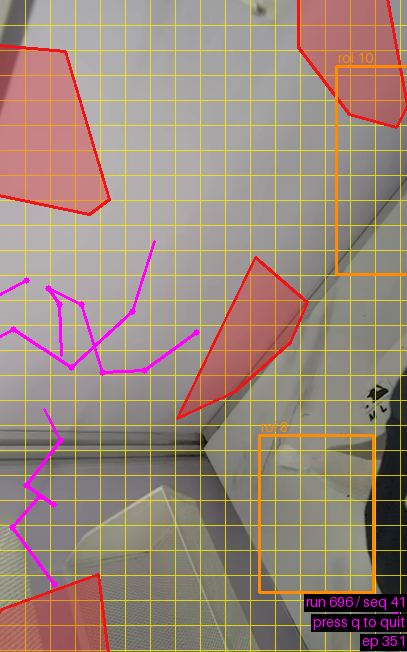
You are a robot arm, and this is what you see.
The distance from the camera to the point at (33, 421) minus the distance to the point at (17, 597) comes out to 10 inches.
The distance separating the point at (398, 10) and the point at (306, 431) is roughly 16 inches.
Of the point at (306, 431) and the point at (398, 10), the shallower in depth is the point at (398, 10).
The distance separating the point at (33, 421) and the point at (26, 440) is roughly 1 inch.
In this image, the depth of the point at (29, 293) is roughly 18 inches.
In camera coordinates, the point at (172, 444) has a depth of 27 inches.
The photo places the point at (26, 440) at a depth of 23 inches.
